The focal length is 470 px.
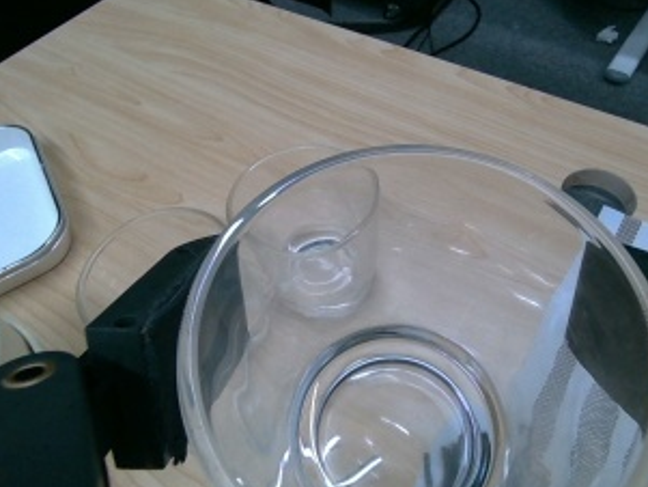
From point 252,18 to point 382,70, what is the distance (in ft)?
0.531

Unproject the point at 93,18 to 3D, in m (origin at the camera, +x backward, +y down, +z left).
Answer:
(-0.525, -0.240, 0.244)

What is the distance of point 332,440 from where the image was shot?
0.426 ft

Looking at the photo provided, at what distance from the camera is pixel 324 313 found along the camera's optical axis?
13.5 cm

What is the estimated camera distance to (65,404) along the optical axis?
0.194 feet

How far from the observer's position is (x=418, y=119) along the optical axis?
1.218 feet

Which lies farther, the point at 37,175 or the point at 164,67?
the point at 164,67

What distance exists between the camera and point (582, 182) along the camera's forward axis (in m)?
0.314

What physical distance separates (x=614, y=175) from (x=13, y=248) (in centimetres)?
42.9

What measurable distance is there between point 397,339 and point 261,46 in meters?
0.392

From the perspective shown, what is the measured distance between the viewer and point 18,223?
0.364 metres

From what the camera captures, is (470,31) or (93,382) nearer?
(93,382)

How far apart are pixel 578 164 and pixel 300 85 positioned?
238 millimetres

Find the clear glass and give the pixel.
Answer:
(420, 348)

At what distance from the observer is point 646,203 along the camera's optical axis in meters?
0.297

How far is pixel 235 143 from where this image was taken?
1.261ft

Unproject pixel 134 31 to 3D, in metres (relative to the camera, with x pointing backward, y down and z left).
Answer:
(-0.500, -0.217, 0.192)
